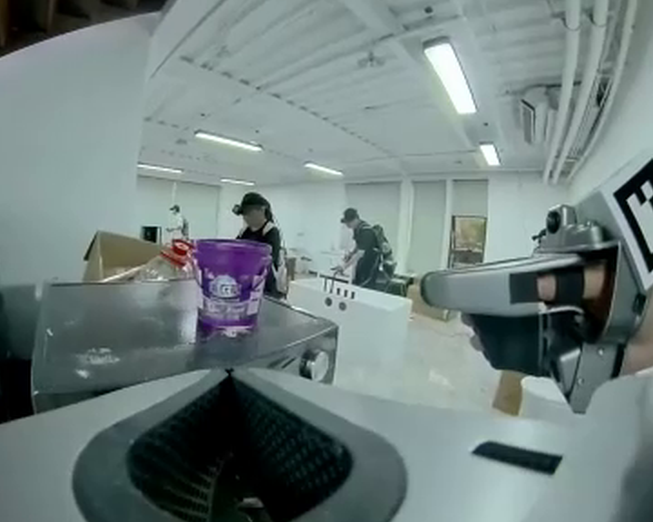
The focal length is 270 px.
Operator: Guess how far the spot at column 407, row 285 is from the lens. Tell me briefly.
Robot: 507 cm from the camera.
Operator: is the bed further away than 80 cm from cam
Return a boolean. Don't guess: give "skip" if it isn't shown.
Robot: skip
